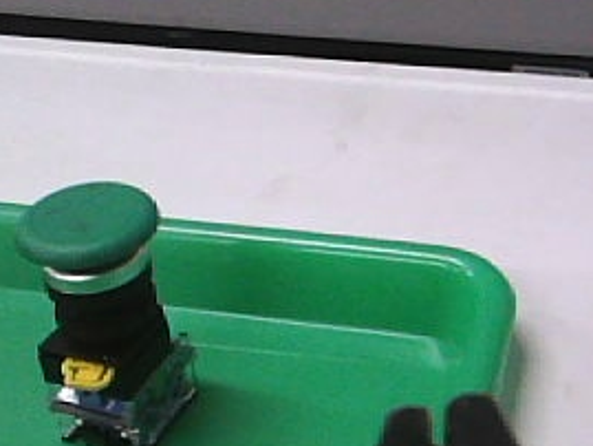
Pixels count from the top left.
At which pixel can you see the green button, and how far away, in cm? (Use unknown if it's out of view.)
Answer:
(98, 314), 31.6 cm
